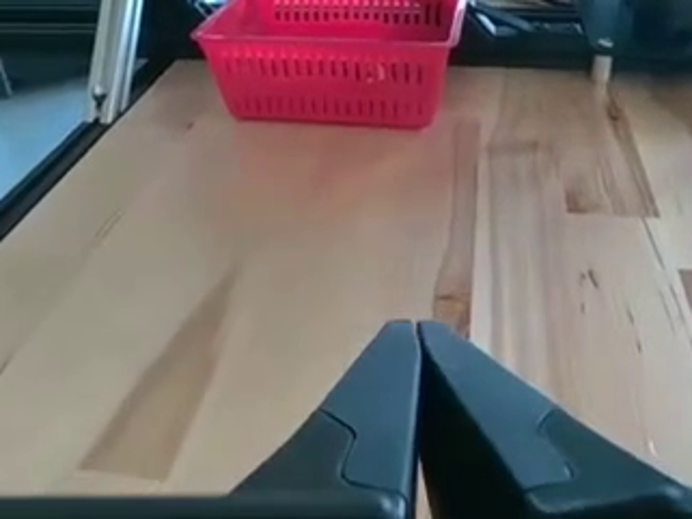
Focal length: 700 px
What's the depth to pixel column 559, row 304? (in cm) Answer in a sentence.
Pixel column 559, row 304 has a depth from the camera of 28.3 cm.
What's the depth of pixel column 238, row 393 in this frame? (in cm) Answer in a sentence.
The camera sees pixel column 238, row 393 at a depth of 25.4 cm.
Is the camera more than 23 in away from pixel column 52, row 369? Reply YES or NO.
NO.
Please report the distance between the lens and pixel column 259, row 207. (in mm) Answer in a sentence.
Pixel column 259, row 207 is at a depth of 349 mm.
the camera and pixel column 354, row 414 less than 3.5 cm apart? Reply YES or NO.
NO.
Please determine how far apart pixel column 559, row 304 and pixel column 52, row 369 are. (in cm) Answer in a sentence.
Taking depth into account, pixel column 559, row 304 and pixel column 52, row 369 are 19.9 cm apart.
